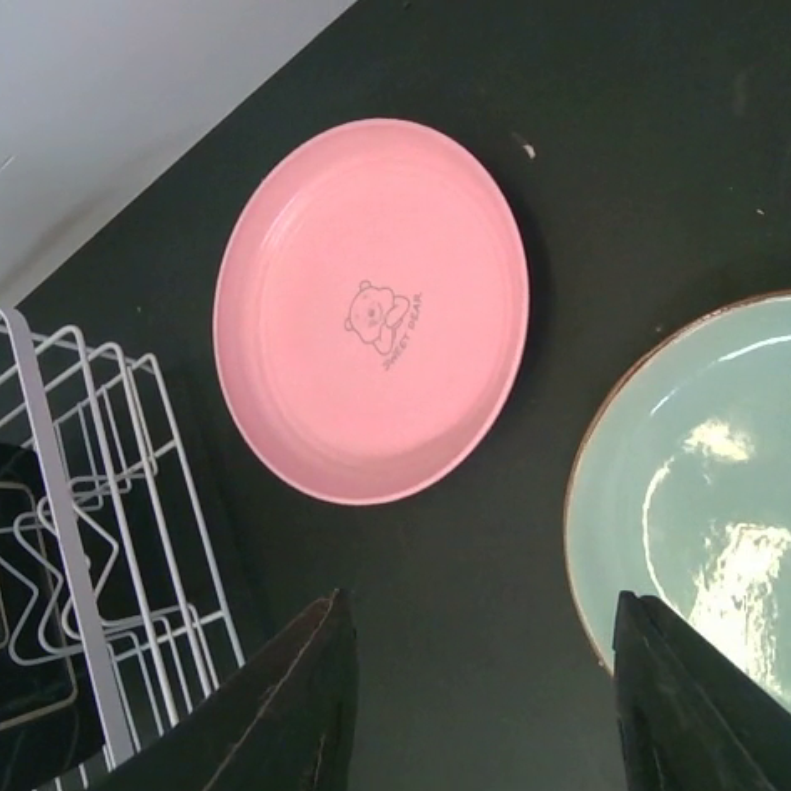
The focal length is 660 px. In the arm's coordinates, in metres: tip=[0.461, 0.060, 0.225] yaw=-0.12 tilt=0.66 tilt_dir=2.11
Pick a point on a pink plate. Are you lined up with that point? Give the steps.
Pink plate: pixel (370, 313)
Going straight down, the gripper lands at: (689, 501)
Offset right in the image ≈ -0.168 m
Offset up in the image ≈ 0.097 m
Image right, in the arm's axes = (cos(yaw), sin(yaw)) = (cos(-0.12), sin(-0.12)) = (0.993, -0.120)
Image up, in the arm's axes = (-sin(yaw), cos(yaw)) = (0.120, 0.993)
Move = offset right · image right + offset up · image up = -0.168 · (0.993, -0.120) + 0.097 · (0.120, 0.993) = (-0.155, 0.116) m
Goal = tip + move = (0.461, 0.060) + (-0.155, 0.116) = (0.306, 0.176) m
Distance to move = √((-0.155)² + 0.116²) = 0.194 m
Lined up (within 0.02 m)? 0.194 ≥ 0.02, so no
